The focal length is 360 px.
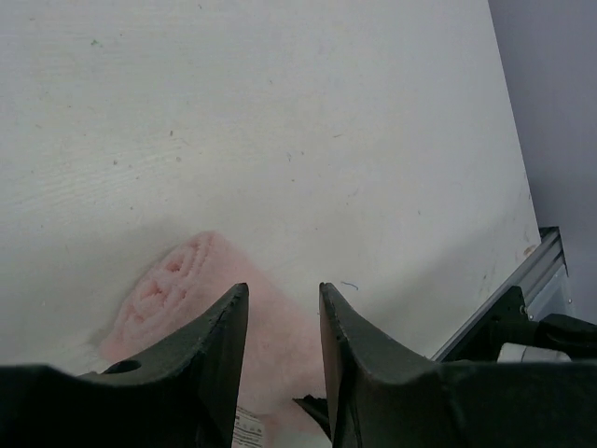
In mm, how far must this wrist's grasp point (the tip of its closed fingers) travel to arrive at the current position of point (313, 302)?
182

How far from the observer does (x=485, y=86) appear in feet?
1.760

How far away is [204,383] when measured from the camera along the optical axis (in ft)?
0.246

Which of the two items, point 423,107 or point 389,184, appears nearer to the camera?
point 389,184

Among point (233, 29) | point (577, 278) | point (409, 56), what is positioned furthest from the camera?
point (577, 278)

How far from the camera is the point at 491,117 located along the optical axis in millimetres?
541

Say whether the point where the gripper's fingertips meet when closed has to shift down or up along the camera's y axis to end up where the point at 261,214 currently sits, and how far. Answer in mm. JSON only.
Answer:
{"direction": "up", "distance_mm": 35}

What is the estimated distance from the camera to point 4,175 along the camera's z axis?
0.199 metres

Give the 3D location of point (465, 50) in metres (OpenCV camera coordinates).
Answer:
(0.226, -0.248, 0.506)

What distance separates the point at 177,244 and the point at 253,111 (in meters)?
0.124

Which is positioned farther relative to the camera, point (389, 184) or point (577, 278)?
point (577, 278)

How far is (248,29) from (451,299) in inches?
14.75

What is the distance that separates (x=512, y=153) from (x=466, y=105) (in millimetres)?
142

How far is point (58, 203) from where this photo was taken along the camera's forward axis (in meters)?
0.213

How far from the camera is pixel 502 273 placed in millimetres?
537

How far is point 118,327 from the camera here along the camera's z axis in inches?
8.75

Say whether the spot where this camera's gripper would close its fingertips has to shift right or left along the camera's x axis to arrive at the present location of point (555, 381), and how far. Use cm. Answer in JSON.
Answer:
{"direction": "right", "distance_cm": 3.1}

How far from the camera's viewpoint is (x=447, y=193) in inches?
18.10

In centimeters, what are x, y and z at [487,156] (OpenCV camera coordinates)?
(26.7, -10.3, 52.7)

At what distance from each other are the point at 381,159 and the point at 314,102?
9.9 cm

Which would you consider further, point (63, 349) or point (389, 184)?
point (389, 184)

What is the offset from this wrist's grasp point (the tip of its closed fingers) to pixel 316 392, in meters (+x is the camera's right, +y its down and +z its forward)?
(0.016, 0.084, 0.088)

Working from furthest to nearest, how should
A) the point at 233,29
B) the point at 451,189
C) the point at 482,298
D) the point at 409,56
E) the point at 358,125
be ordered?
the point at 482,298 > the point at 451,189 > the point at 409,56 > the point at 358,125 > the point at 233,29

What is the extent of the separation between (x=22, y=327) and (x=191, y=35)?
0.222m

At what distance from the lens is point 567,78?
22.16 inches

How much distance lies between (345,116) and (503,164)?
1.086 feet

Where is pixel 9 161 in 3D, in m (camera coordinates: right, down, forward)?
(-0.165, -0.037, 0.201)
